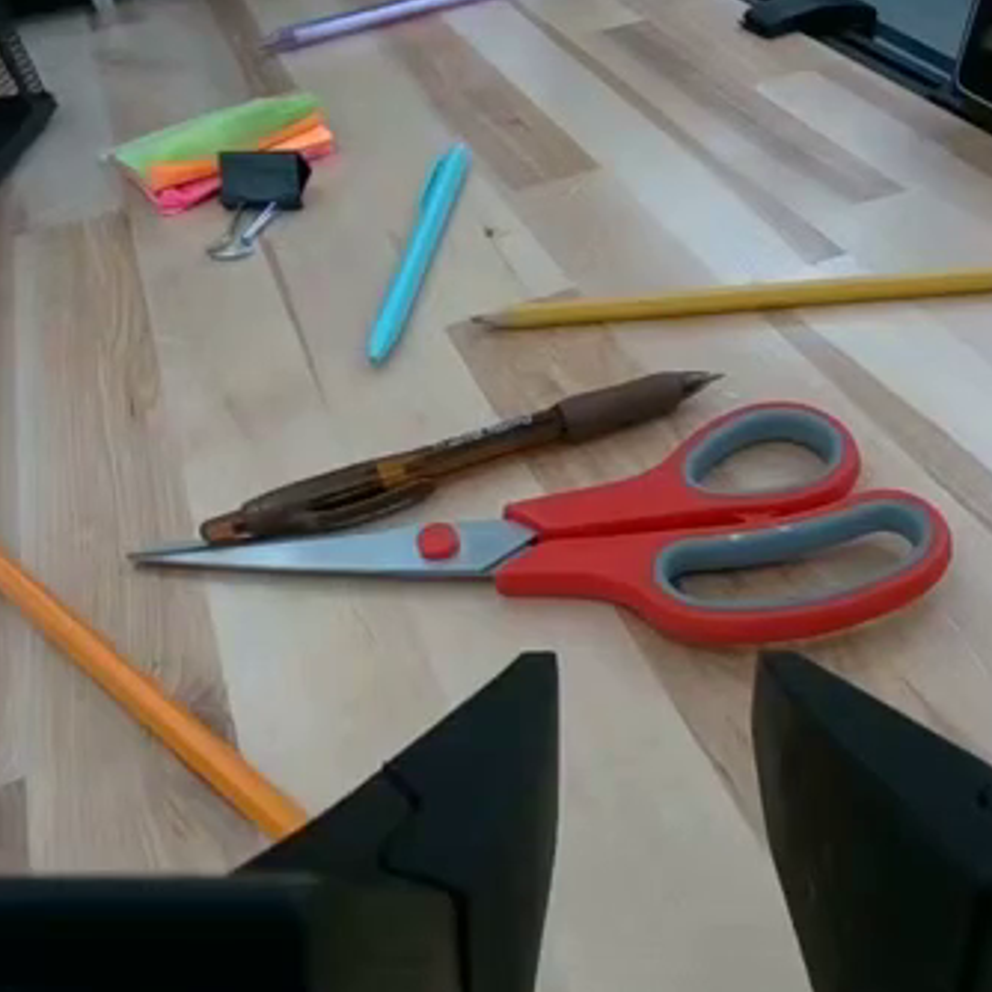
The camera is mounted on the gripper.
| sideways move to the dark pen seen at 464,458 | 0.040 m left |
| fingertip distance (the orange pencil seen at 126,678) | 0.154 m |
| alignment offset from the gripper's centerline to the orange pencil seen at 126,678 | 0.111 m left / 0.049 m down |
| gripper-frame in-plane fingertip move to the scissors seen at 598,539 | 0.005 m left / 0.025 m down |
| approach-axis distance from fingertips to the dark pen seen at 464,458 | 0.153 m |
